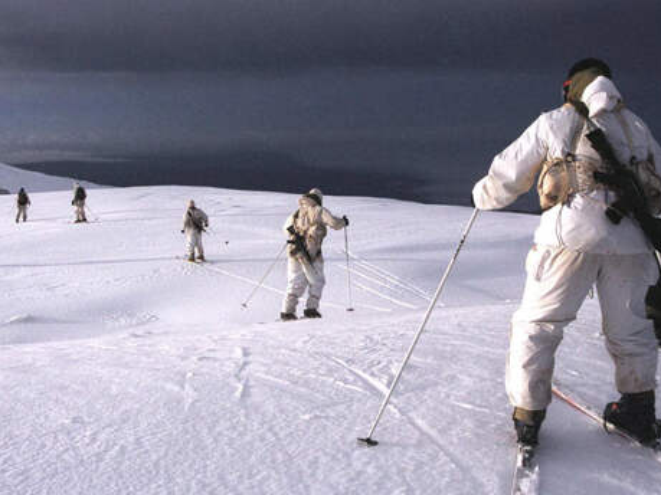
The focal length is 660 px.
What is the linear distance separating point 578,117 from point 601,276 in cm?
76

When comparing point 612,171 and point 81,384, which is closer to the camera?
point 612,171

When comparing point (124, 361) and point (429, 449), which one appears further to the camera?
point (124, 361)

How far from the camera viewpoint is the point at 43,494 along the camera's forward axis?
280cm

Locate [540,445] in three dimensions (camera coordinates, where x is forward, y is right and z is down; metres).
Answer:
(3.27, 1.05, 0.99)

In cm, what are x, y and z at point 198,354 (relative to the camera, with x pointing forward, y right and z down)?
(513, -104, 84)

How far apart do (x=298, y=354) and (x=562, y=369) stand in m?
1.90

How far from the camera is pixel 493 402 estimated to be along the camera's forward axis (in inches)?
151

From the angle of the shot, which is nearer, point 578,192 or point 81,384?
point 578,192

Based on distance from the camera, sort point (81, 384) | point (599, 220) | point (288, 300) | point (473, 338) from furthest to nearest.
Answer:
point (288, 300), point (473, 338), point (81, 384), point (599, 220)

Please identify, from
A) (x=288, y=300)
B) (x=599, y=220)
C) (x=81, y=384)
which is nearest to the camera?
(x=599, y=220)

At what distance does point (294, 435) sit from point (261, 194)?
96.2 feet

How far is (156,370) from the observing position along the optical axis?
4569mm

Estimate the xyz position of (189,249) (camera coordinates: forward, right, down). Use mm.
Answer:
(16636, -3586, 56)

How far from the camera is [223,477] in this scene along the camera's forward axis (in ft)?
9.66

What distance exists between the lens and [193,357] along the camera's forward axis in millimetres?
5007

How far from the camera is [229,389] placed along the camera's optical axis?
4.10 m

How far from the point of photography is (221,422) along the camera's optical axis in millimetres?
3548

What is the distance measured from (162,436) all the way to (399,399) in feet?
4.52

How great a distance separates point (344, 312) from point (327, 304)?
3.01ft

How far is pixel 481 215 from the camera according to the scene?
23913 millimetres

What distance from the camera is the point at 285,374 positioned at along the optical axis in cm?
442

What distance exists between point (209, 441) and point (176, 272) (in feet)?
40.9
